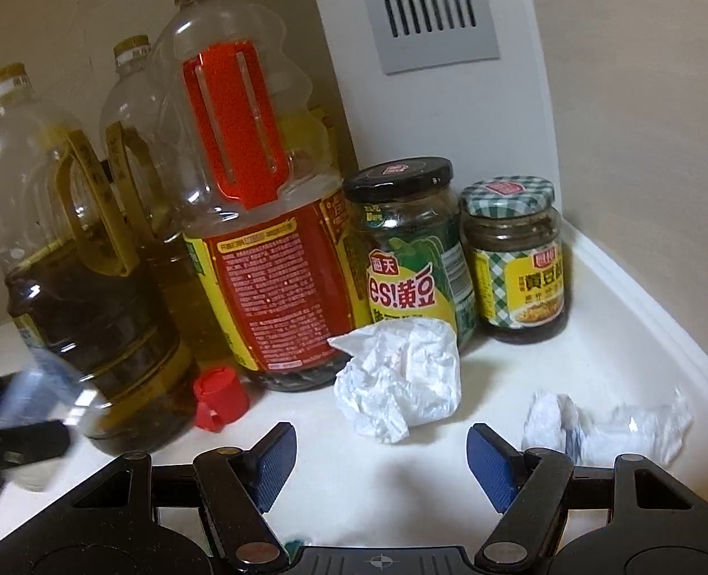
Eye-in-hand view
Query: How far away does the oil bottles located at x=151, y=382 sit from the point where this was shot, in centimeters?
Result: 25.4cm.
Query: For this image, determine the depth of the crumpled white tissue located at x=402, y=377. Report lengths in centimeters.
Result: 20.9cm.
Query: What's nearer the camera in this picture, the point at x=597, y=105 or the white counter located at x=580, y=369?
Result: The point at x=597, y=105.
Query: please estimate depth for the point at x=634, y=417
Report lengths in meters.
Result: 0.132m.
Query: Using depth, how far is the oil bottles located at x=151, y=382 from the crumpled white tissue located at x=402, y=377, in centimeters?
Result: 16.8cm.
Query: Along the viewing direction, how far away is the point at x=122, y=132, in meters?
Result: 0.265m.
